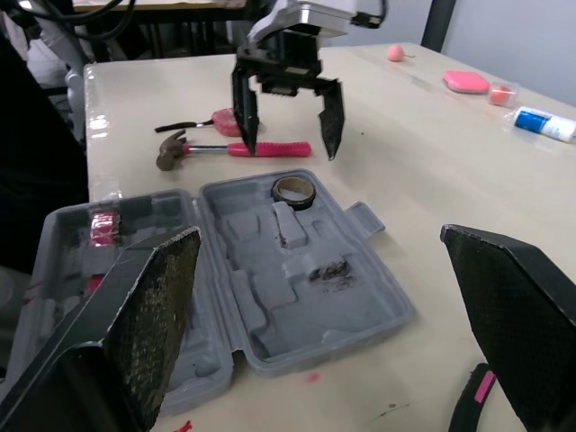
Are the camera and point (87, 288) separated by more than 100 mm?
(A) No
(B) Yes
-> B
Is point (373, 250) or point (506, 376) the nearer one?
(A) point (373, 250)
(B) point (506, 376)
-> B
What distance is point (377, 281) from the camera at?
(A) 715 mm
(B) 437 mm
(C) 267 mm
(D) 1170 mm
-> C
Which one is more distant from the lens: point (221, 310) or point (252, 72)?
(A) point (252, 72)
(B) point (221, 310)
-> A
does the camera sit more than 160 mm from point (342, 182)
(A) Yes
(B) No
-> A
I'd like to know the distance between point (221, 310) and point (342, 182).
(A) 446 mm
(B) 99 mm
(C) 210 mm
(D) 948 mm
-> C
